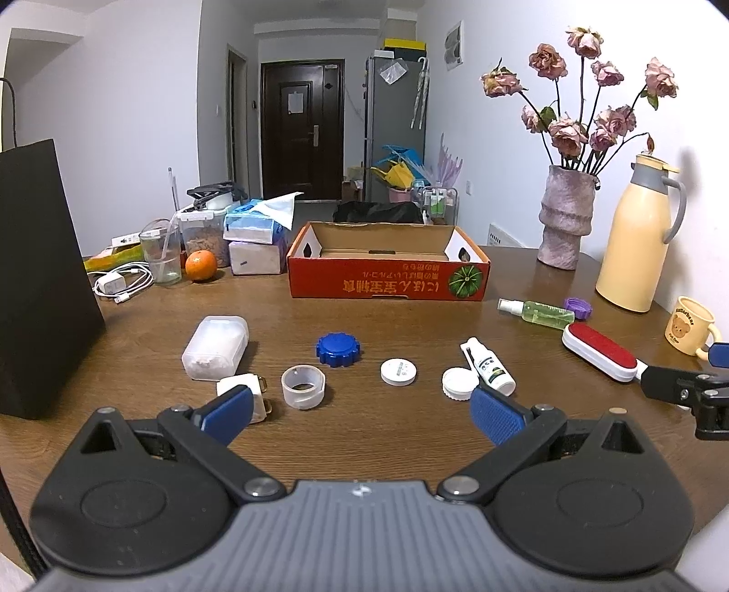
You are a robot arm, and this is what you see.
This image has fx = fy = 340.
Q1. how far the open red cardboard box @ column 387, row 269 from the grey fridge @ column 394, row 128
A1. 2.79 meters

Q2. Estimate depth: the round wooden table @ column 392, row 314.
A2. 0.51 meters

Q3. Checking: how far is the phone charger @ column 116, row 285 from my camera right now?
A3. 0.54 meters

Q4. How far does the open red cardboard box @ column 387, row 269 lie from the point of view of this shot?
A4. 0.52 meters

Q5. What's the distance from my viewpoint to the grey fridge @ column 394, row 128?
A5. 2.83 meters

